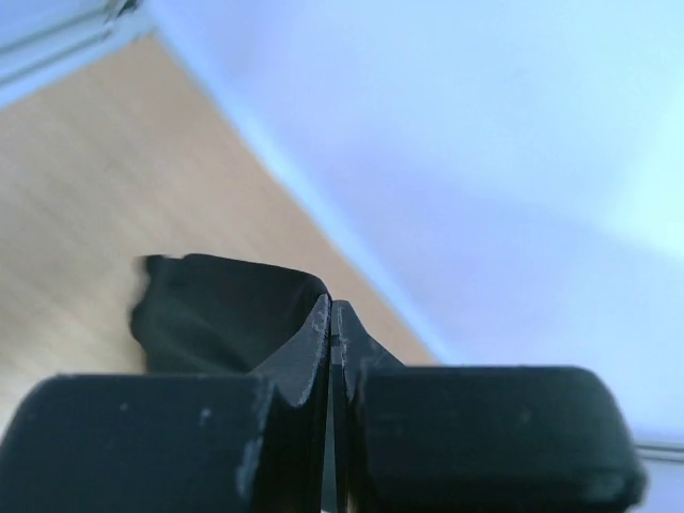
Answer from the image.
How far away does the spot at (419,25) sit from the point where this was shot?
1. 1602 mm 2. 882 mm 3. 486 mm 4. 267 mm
3
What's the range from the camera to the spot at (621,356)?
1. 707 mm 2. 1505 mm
1
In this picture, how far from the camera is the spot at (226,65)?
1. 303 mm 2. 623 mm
2
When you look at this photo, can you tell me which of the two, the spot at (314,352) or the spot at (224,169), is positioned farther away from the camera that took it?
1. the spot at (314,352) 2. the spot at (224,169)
2
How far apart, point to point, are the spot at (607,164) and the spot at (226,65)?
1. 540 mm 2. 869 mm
1
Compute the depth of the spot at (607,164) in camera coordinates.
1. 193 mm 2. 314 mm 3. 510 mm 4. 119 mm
3
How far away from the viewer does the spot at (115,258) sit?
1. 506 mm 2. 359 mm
1
